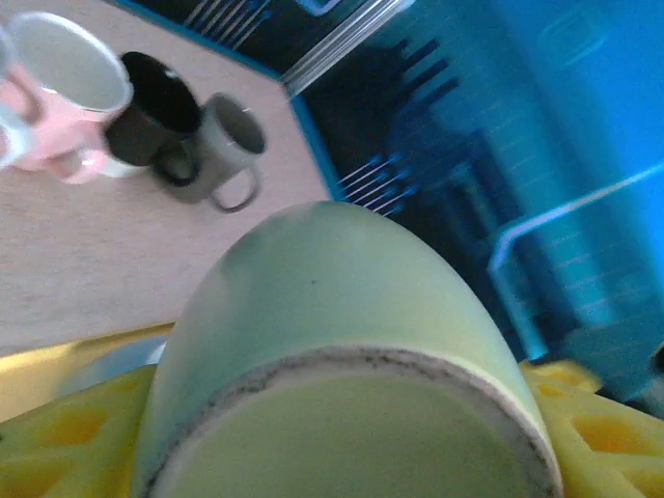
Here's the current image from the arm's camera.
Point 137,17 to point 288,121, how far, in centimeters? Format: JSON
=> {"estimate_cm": 30.7}
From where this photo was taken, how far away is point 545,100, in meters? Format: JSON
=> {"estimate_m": 0.659}
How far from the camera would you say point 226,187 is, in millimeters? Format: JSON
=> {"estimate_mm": 557}
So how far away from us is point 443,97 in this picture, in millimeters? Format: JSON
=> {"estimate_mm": 744}
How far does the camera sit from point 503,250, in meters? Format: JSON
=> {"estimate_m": 0.704}
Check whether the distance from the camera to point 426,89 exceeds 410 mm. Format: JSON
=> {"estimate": true}
